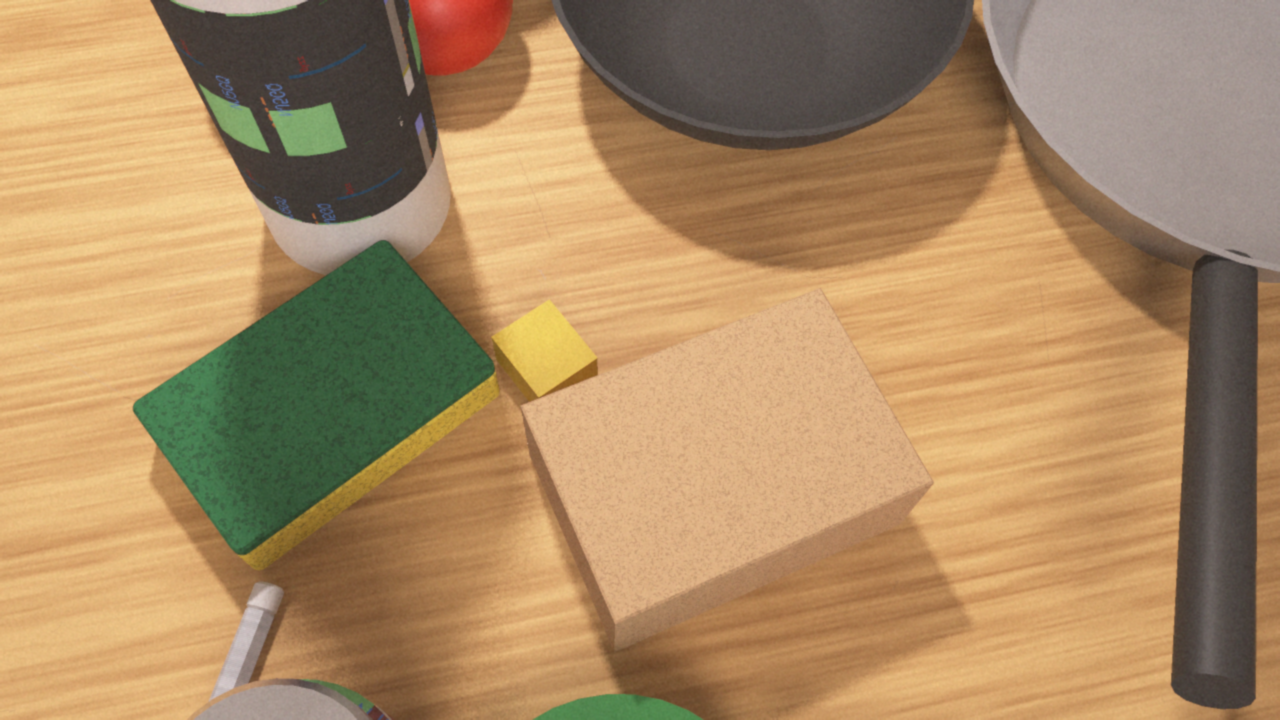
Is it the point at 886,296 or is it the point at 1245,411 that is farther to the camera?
the point at 886,296

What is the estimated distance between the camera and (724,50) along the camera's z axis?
0.494 meters

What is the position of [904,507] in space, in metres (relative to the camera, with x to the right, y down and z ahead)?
(0.091, 0.051, 0.379)

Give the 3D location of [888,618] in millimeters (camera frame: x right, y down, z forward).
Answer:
(88, 92, 392)

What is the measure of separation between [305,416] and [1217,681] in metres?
0.301

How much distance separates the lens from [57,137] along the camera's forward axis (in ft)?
1.539

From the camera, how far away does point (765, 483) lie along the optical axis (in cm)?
36.1

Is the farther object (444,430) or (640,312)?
(640,312)

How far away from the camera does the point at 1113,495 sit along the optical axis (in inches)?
16.30

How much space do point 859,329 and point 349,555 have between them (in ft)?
0.699

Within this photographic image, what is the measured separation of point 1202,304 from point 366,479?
1.011 feet

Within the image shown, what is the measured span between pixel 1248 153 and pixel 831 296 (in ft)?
0.651

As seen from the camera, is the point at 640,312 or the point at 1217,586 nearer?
the point at 1217,586

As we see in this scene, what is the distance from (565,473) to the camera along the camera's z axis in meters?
0.360

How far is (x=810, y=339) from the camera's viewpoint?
38.3 cm

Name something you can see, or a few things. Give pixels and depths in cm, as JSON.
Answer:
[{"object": "sponge", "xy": [318, 403], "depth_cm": 39.2}, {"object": "block", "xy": [543, 353], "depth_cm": 41.0}]

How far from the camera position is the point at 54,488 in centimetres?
40.4

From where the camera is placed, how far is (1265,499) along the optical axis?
0.415 m
